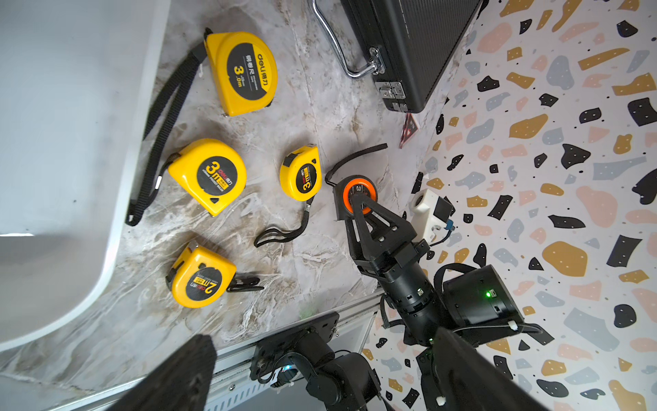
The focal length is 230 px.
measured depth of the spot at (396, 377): 66.1 centimetres.
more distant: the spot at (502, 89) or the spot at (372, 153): The spot at (502, 89).
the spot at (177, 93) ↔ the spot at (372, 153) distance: 29.2 centimetres.
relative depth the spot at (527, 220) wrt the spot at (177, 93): 28.7 centimetres.
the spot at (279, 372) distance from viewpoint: 43.5 centimetres.
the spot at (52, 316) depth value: 13.8 centimetres.
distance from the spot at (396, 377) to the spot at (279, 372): 40.2 centimetres.
